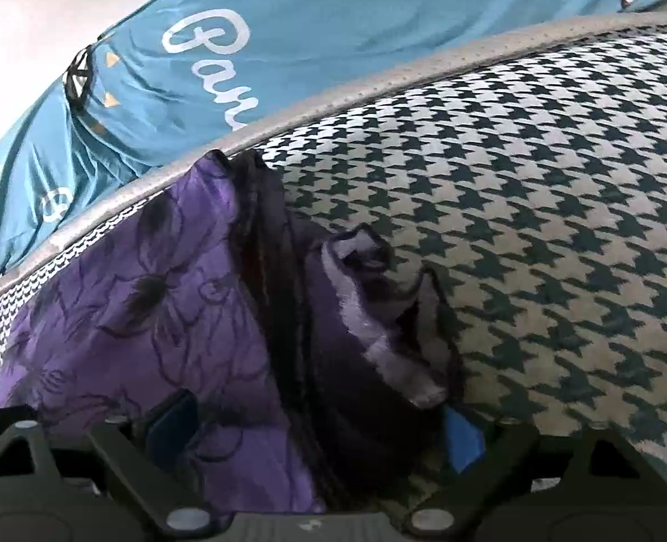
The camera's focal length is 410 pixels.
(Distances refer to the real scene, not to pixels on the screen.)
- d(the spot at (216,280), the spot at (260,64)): 24 centimeters
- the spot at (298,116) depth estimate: 34 centimeters
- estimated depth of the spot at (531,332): 15 centimeters
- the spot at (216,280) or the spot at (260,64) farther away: The spot at (260,64)
